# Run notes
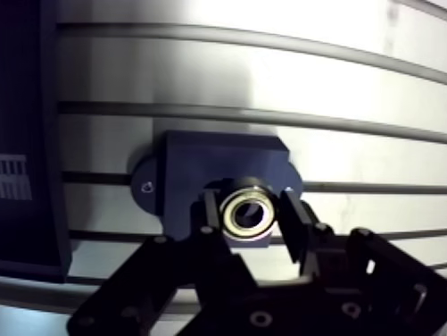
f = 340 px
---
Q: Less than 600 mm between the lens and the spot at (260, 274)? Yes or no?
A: Yes
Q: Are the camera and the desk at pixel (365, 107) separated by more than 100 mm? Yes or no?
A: Yes
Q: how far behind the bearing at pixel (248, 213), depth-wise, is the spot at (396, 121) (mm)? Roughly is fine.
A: Around 50 mm deeper.
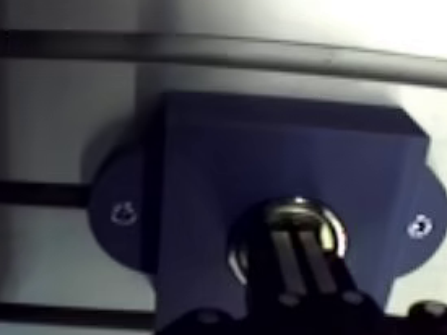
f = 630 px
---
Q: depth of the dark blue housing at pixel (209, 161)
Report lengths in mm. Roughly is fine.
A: 168 mm from the camera.
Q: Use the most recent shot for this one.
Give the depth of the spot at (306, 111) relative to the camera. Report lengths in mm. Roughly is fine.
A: That's 178 mm.
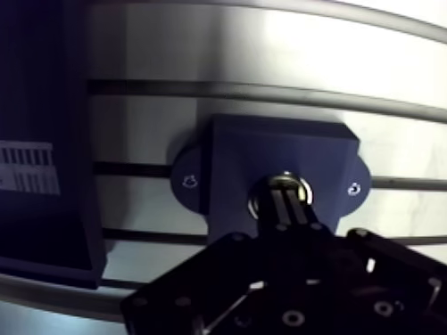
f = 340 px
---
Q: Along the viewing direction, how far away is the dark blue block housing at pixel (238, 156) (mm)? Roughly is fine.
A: It's about 167 mm away.
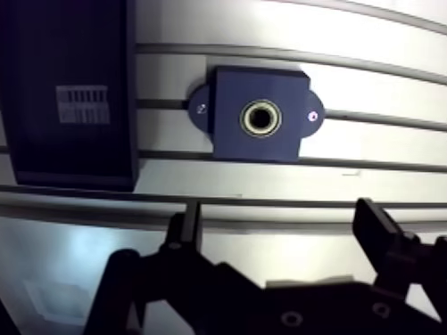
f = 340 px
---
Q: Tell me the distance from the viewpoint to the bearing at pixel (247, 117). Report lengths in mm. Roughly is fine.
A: I'd say 274 mm.
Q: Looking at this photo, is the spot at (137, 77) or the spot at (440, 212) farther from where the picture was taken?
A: The spot at (440, 212) is farther.
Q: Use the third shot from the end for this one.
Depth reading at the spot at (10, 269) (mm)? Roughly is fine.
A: 209 mm, roughly.
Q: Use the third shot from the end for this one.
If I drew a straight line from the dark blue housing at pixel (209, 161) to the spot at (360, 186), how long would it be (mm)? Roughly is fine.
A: My estimate is 44 mm.
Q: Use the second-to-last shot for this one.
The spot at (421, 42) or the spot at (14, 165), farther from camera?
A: The spot at (14, 165) is the more distant one.
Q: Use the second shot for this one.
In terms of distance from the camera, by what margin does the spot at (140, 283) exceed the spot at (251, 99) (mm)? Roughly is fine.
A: Approximately 33 mm.
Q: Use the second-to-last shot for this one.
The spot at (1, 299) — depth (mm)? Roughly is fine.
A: 241 mm, roughly.
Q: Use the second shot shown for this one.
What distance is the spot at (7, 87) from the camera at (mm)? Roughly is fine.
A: 180 mm from the camera.
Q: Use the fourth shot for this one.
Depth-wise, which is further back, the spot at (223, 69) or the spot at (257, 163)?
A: The spot at (257, 163), it's more distant.
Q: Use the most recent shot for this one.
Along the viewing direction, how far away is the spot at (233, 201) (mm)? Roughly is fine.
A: Its depth is about 352 mm.
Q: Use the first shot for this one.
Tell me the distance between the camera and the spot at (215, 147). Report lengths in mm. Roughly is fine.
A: That's 198 mm.
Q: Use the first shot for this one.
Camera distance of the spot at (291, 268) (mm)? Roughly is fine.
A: I'd estimate 285 mm.
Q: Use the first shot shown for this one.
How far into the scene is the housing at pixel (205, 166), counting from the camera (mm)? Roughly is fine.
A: Somewhere near 202 mm.
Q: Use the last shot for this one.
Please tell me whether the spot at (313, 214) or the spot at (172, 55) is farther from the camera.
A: The spot at (313, 214) is the farther one.
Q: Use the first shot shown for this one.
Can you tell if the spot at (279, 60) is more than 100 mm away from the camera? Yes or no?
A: Yes
